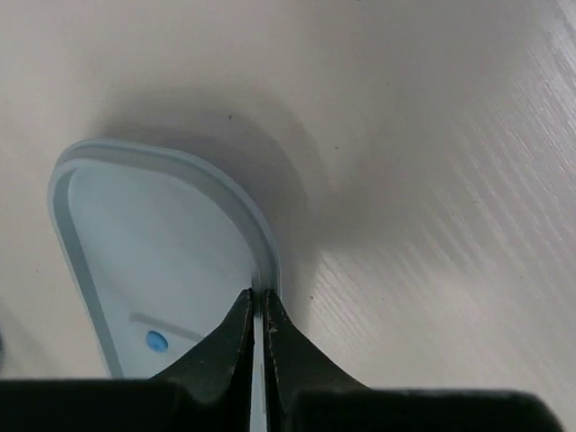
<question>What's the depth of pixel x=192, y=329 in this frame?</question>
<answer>19.1 centimetres</answer>
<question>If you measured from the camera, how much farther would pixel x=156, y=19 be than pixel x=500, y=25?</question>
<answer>3.5 centimetres</answer>
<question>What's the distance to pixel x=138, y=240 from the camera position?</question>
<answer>18.0 centimetres</answer>
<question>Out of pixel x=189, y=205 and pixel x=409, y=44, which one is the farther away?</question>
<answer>Pixel x=189, y=205</answer>
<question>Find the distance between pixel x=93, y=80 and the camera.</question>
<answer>16.9 centimetres</answer>
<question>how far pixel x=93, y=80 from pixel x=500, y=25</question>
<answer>14.3 centimetres</answer>
